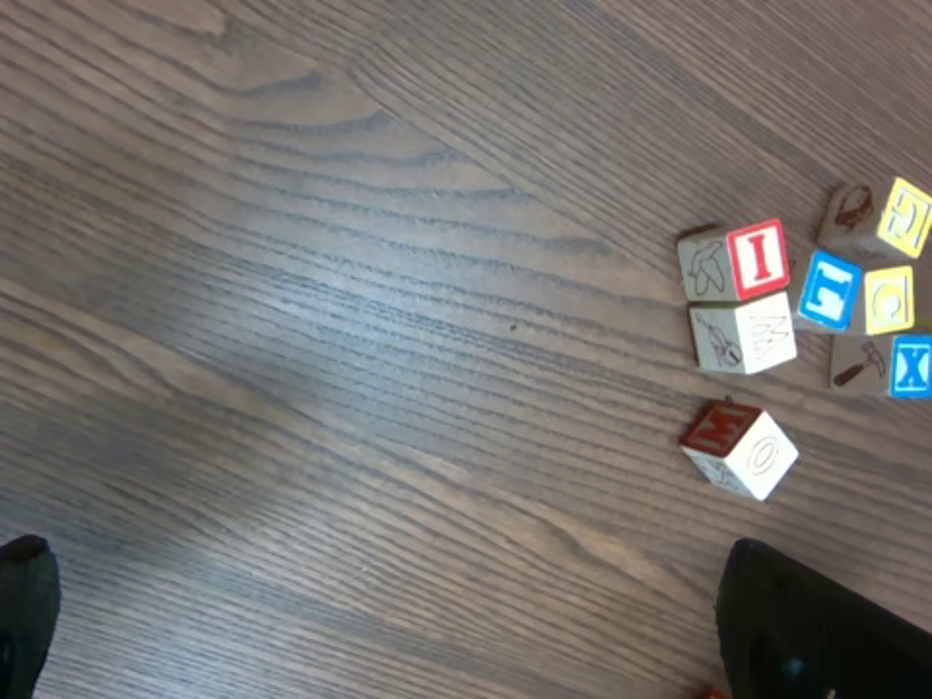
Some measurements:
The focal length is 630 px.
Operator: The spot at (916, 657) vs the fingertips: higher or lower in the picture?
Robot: lower
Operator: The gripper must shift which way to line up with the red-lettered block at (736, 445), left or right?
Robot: right
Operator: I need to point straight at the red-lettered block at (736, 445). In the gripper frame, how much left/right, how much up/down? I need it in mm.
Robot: right: 157mm, down: 86mm
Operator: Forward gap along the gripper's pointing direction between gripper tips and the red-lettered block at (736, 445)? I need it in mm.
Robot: 158mm
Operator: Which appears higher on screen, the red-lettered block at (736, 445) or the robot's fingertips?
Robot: the red-lettered block at (736, 445)
